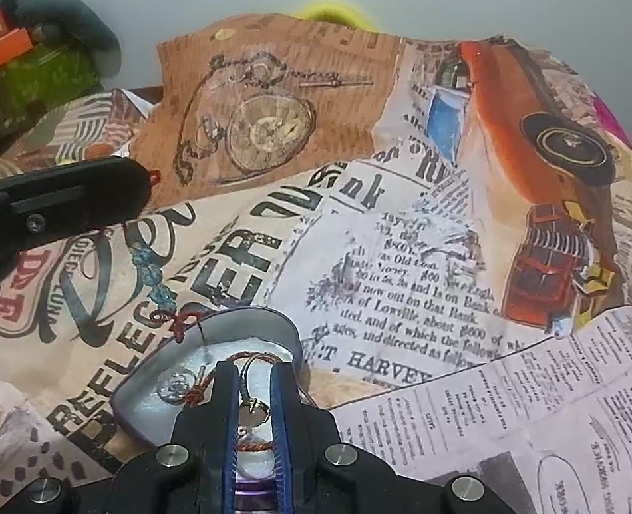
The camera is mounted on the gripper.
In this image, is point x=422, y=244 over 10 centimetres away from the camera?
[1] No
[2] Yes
2
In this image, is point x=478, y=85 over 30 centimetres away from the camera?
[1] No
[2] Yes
2
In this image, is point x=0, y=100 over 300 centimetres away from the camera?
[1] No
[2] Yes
1
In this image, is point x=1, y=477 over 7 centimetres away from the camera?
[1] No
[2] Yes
2
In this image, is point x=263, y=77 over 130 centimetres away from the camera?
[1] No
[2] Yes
1
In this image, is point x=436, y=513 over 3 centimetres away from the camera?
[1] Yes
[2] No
1
